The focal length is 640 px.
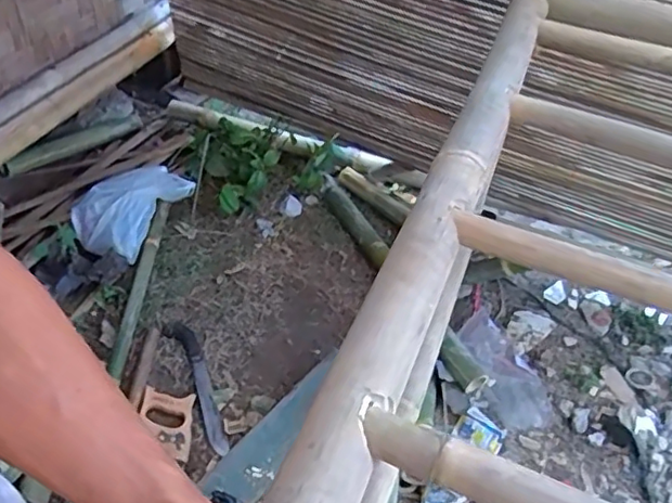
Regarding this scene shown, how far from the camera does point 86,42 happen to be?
1.788 meters

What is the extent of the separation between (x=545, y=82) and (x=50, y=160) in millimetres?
1536

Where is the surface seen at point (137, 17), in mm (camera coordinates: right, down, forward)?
(-629, -738, 2016)

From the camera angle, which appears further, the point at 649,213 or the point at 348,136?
the point at 348,136

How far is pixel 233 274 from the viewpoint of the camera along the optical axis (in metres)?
1.792

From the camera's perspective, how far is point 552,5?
1202 millimetres

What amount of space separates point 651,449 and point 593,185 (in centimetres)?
69.0

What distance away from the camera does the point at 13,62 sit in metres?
1.560

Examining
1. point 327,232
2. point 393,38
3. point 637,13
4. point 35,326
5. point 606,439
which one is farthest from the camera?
point 327,232

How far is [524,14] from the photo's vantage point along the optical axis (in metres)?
1.168

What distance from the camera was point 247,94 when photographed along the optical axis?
82.48 inches

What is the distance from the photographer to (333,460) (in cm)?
50.7

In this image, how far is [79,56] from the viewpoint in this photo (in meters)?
1.764

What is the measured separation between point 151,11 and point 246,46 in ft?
1.117

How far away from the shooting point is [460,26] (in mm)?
1614

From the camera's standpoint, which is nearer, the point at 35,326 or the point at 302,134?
the point at 35,326

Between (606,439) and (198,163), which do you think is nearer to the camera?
(606,439)

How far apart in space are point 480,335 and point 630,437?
42.2cm

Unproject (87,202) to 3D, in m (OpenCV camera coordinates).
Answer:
(-0.711, -0.141, 1.823)

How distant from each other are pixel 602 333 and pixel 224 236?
111.0cm

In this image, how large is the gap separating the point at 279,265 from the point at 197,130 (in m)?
0.652

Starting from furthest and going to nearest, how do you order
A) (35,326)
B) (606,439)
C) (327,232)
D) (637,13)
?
(327,232), (606,439), (637,13), (35,326)

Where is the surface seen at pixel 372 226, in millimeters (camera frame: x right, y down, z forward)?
(112, -78, 1962)
